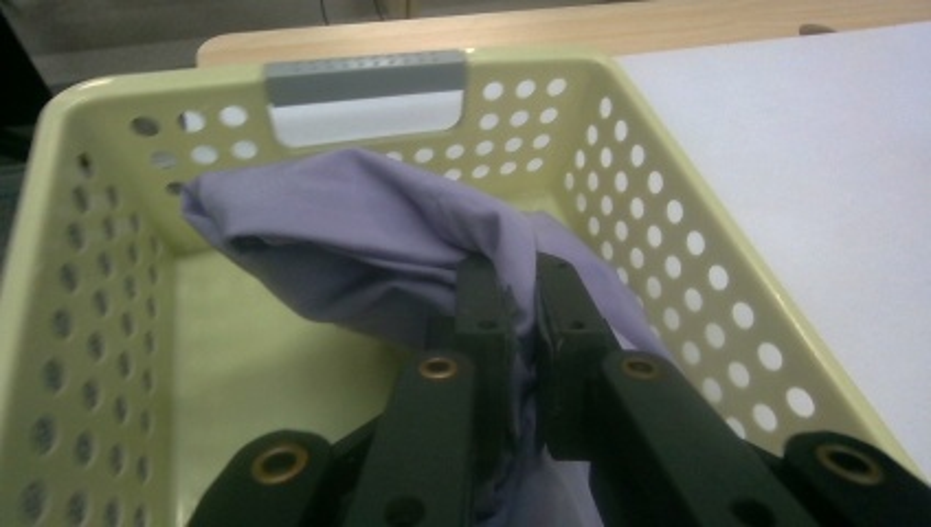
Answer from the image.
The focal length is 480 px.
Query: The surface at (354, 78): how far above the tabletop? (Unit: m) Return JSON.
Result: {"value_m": 0.083}
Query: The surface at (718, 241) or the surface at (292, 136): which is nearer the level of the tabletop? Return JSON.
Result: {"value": "surface at (292, 136)"}
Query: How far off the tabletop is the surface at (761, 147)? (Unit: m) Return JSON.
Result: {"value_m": 0.000}
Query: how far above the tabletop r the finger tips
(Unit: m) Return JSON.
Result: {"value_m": 0.105}
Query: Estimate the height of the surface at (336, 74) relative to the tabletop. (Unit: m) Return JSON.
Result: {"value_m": 0.085}
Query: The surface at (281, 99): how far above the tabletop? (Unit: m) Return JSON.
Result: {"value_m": 0.076}
